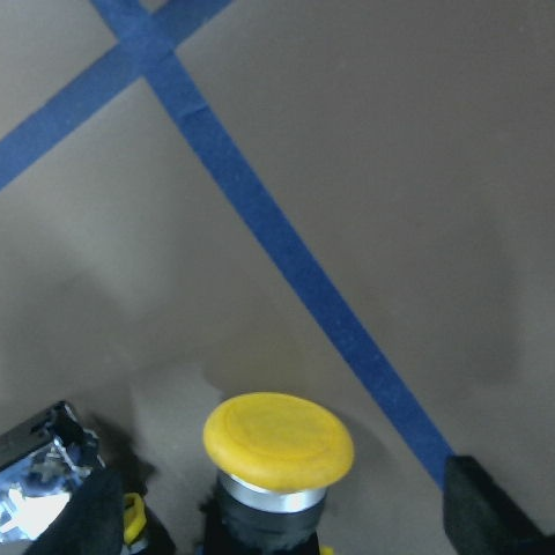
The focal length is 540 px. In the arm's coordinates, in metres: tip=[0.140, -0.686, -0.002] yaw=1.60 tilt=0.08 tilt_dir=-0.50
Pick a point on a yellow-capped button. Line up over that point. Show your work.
Yellow-capped button: pixel (279, 439)
Spot straight below the gripper: (276, 471)
Offset right in the picture ≈ 0.001 m
Offset up in the picture ≈ 0.021 m
Picture right, in the arm's axes = (cos(yaw), sin(yaw)) = (cos(1.60), sin(1.60)) = (-0.029, 1.000)
Picture up, in the arm's axes = (-sin(yaw), cos(yaw)) = (-1.000, -0.029)
Move = offset right × picture right + offset up × picture up = 0.001 × (-0.029, 1.000) + 0.021 × (-1.000, -0.029) = (-0.021, 0.000) m
Target = tip + move = (0.140, -0.686) + (-0.021, 0.000) = (0.119, -0.686) m
Distance to move = √((-0.021)² + 0.000²) = 0.021 m
Already lined up (within 0.02 m)? 0.021 ≥ 0.02, so no
